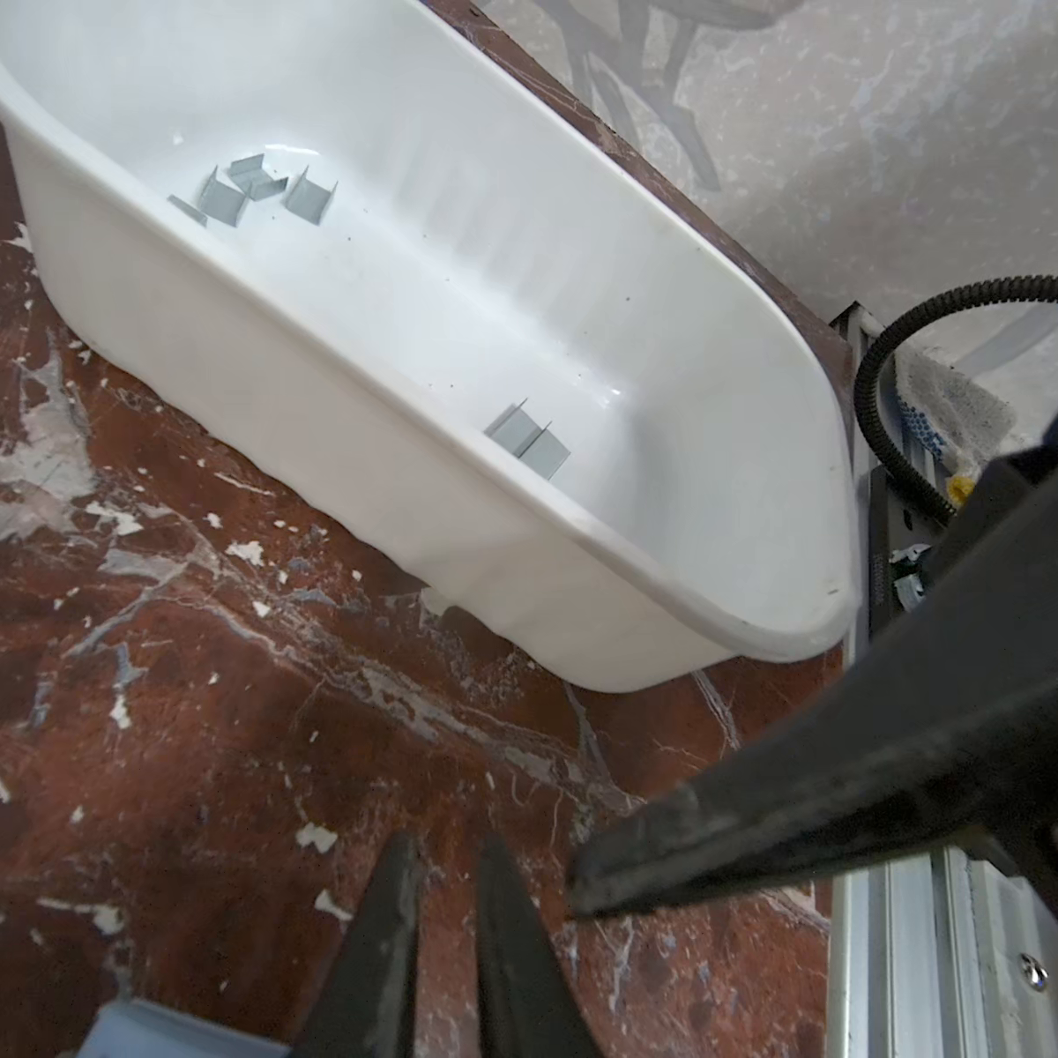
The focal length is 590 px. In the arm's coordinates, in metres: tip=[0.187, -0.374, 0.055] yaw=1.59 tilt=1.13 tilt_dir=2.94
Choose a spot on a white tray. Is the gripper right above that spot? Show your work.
White tray: at (336, 384)
Where the gripper would land: (351, 898)
Offset right in the image ≈ -0.029 m
Offset up in the image ≈ 0.078 m
Image right, in the arm's axes = (cos(yaw), sin(yaw)) = (cos(1.59), sin(1.59)) = (-0.019, 1.000)
Image up, in the arm's axes = (-sin(yaw), cos(yaw)) = (-1.000, -0.019)
Move = offset right × image right + offset up × image up = -0.029 × (-0.019, 1.000) + 0.078 × (-1.000, -0.019) = (-0.077, -0.030) m
Goal = tip + move = (0.187, -0.374) + (-0.077, -0.030) = (0.110, -0.404) m
Length of the move = √((-0.077)² + (-0.030)²) = 0.083 m
Lined up (within 0.02 m)? 0.083 ≥ 0.02, so no
